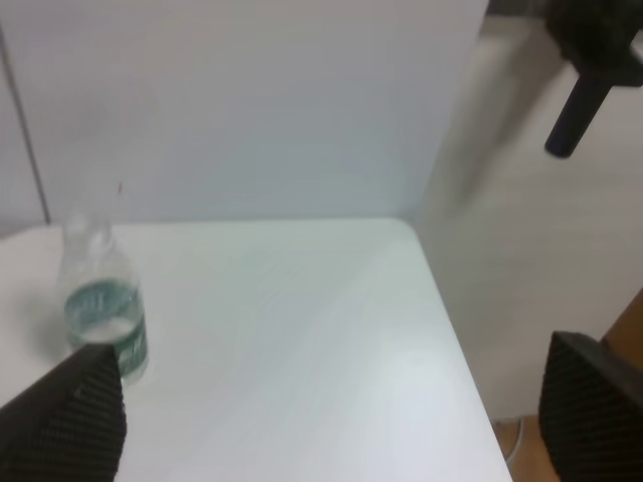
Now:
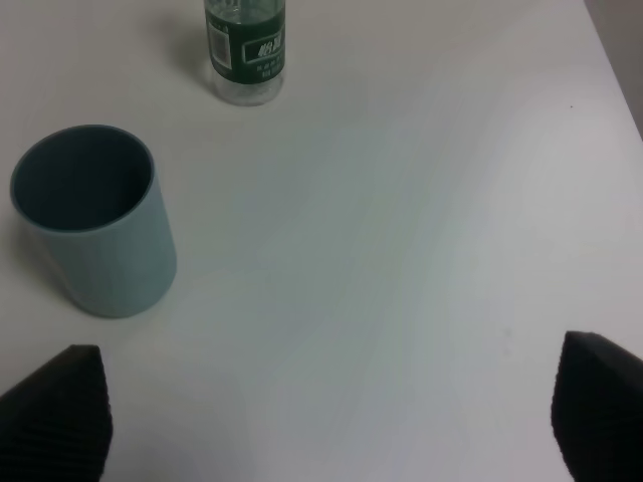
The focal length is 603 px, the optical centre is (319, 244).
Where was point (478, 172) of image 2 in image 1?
[348, 457]
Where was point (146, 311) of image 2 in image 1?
out of view
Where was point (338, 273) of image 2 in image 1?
out of view
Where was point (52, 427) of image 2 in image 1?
on the gripper
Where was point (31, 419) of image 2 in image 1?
on the gripper
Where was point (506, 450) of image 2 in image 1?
out of view
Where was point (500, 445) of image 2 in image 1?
out of view
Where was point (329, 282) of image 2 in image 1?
out of view
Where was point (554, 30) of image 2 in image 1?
[403, 289]
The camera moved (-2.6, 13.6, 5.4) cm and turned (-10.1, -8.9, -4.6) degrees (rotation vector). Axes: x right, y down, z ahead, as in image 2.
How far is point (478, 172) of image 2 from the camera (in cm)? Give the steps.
Same point in image 1: (348, 457)
Lens distortion: small
With the camera's turn undone = (348, 457) rotated by (10.1, 8.9, 4.6) degrees = (427, 351)
Shift in y = 351 − 172 = 179 px
Pixels from centre = 351 − 244 = 107 px
Depth = (focal length × move down − pixels from centre × move ahead) / shift = (603 × 13.6 − 107 × 5.4) / 179 = (8200.8 − 577.8) / 179 = 7623 / 179 = 42.6 cm
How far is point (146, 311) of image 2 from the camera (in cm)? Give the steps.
Same point in image 1: out of view, so can't triangulate
Depth ≈ 35.6 cm
